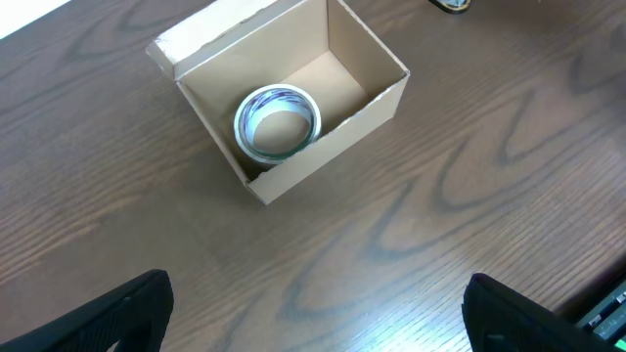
For the surface at <79, 24> versus the surface at <13, 211>, the deeper object is the surface at <79, 24>.
For the surface at <383, 128> versus the surface at <195, 337>, the deeper object is the surface at <383, 128>.
From the viewpoint of this photo, the surface at <464, 112> is 0.398 metres away.
The depth of the surface at <240, 276> is 0.359 metres.
The surface at <453, 139> sits 0.389 metres from the camera.
The surface at <464, 112> and the surface at <240, 276> sit about 0.336 metres from each other.
The straight-line distance between the surface at <79, 24> and the surface at <383, 128> is 0.474 metres.
